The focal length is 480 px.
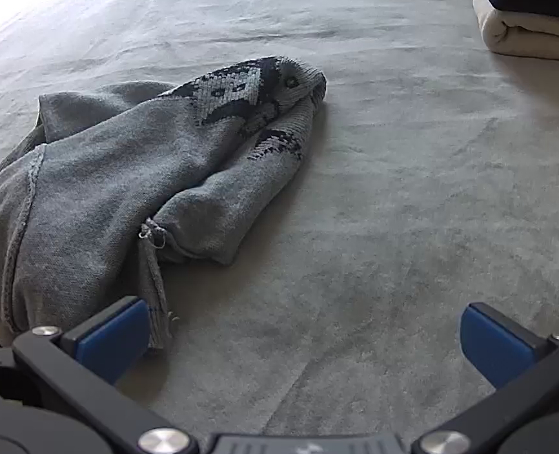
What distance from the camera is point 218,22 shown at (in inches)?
21.03

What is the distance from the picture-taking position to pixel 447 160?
0.305 meters

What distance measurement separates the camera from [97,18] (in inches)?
25.10

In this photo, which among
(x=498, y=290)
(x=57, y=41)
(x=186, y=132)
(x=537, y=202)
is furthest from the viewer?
(x=57, y=41)

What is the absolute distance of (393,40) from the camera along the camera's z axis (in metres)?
0.436

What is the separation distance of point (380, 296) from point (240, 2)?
483 millimetres

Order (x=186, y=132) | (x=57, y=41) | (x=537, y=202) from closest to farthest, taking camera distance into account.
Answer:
(x=537, y=202) → (x=186, y=132) → (x=57, y=41)

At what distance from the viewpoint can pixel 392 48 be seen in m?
0.426

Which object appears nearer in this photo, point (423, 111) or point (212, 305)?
point (212, 305)

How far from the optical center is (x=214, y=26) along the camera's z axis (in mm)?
527

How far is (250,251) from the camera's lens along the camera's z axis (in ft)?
0.897

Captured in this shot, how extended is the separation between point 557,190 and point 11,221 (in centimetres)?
34.0

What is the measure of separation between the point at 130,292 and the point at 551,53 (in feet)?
1.330

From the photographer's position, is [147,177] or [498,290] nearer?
[498,290]

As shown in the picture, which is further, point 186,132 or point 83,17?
point 83,17

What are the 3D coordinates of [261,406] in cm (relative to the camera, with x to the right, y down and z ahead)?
(-0.9, 8.2, 20.9)

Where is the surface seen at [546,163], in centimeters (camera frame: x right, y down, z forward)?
(18.0, -4.1, 28.7)

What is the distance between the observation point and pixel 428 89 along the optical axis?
0.369 meters

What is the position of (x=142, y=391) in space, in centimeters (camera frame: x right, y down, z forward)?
(-6.8, 8.2, 22.1)

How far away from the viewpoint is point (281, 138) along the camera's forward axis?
0.309 m

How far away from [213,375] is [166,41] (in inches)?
16.38

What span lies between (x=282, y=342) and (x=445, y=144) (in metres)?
0.181

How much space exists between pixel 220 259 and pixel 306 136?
4.42 inches
